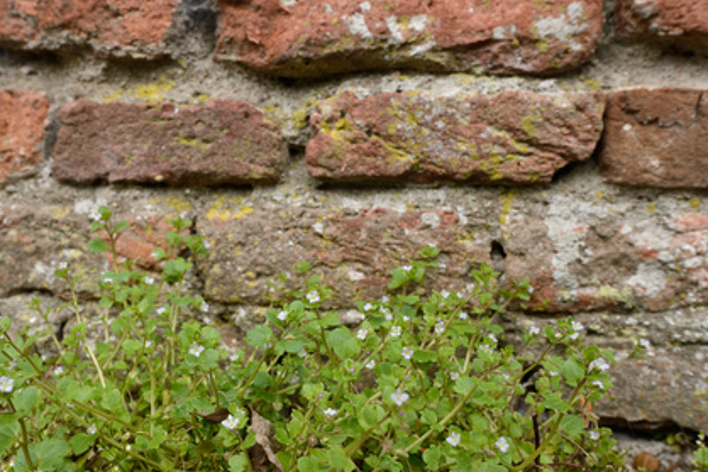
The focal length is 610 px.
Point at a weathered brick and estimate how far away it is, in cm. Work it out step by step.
Pixel: (453, 136)
Opposite edges: (307, 146), (602, 126)
Size in the image = √((602 - 307)² + (146 - 126)²) = 296 px
Physical size ≈ 16.5 cm
Depth = focal length · physical size / size in the image = 610 · 16.5 / 296 = 34.0 cm
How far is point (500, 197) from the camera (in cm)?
34.7
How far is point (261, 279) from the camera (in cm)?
36.5
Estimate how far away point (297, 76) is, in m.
0.366
